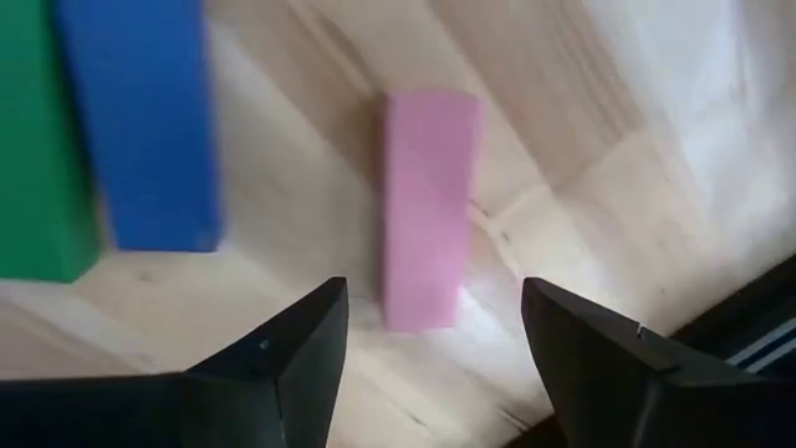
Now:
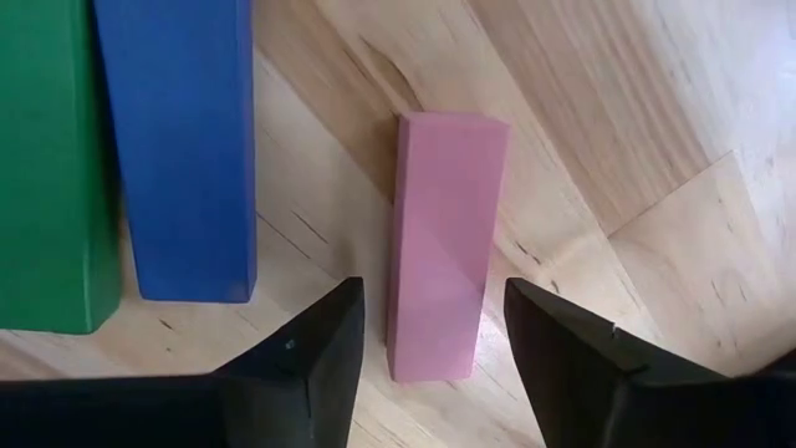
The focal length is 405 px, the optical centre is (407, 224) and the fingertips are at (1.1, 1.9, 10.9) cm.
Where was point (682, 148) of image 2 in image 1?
[619, 109]
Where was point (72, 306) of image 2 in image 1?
[52, 256]
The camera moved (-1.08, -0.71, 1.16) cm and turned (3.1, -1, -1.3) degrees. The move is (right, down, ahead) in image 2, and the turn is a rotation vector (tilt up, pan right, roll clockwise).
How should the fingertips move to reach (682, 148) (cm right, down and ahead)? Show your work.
Same point in image 1: (619, 109)
Lens distortion: small
Without the rotation = (619, 109) rotated by (-3.1, 1, 1.3) degrees = (627, 136)
Shift in x = 627 - 682 = -55 px
Pixels from centre = 627 - 407 = 220 px
Depth = (focal length · move right - pixels from centre · move ahead) / shift = (405 · (-1.08) - 220 · 1.16) / (-55) = (-437.4 - 255.2) / (-55) = -692.6 / (-55) = 12.6 cm
Right of the camera = (x - centre x) · depth / focal length = (682 - 407) · 12.6 / 405 = 8.6 cm
Down from the camera = (y - centre y) · depth / focal length = (148 - 224) · 12.6 / 405 = -2.4 cm
From the fingertips = (right, down, depth) - fingertips = (8.6, -2.4, 12.6) - (1.1, 1.9, 10.9) = (7.5, -4.3, 1.7) cm
Between the fingers? no
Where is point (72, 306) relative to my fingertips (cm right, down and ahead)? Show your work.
Same point in image 1: (52, 256)
Lens distortion: small
Without the rotation = (52, 256) rotated by (-3.1, 1, 1.3) degrees = (62, 270)
Shift in y = 270 - 306 = -36 px
Pixels from centre = 270 - 224 = 46 px
Depth = (focal length · move down - pixels from centre · move ahead) / shift = (405 · (-0.71) - 46 · 1.16) / (-36) = (-287.55 - 53.36) / (-36) = -340.91 / (-36) = 9.5 cm
Right of the camera ≈ -8.0 cm
Down from the camera ≈ 2.0 cm
From the fingertips = (right, down, depth) - fingertips = (-8.0, 2.0, 9.5) - (1.1, 1.9, 10.9) = (-9.1, 0.1, -1.4) cm
Between the fingers? no
